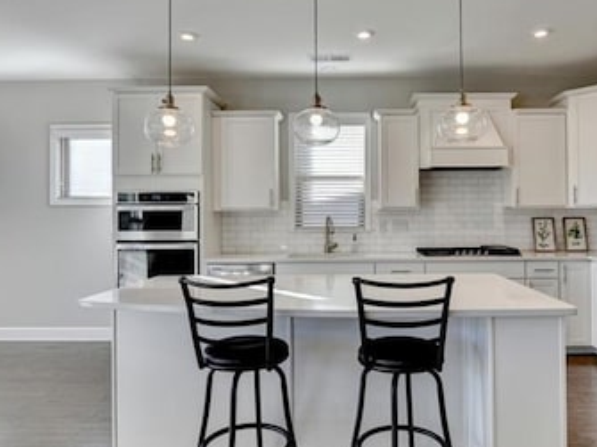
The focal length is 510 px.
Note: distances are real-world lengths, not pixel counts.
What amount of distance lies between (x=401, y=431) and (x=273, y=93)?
12.1ft

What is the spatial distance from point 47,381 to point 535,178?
4546mm

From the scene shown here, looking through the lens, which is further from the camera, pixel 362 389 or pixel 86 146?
pixel 86 146

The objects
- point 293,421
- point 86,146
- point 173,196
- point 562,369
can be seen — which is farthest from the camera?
point 86,146

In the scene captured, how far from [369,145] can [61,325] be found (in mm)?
3663

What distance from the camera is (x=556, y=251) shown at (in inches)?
193

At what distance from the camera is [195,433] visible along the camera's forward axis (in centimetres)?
267

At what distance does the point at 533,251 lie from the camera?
489cm

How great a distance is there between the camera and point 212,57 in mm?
4586

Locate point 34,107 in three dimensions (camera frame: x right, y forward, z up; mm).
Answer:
(-2703, 5570, 1212)

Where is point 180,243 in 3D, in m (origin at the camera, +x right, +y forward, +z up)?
(-1.03, 4.69, -0.17)

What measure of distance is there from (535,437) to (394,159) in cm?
313

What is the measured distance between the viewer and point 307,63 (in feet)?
15.4

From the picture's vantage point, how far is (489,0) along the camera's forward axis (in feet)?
10.6

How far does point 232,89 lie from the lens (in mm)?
5334

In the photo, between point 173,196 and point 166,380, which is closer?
point 166,380

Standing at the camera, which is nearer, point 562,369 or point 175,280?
point 562,369

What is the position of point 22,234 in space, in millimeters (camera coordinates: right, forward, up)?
(-2832, 5619, -101)

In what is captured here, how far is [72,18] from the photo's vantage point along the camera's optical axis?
3.75 m

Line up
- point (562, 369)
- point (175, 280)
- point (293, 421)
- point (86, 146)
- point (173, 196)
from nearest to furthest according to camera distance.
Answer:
point (562, 369) < point (293, 421) < point (175, 280) < point (173, 196) < point (86, 146)

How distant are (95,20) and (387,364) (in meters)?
3.20

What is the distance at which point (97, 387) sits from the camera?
403 centimetres

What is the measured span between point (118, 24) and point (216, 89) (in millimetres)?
1635
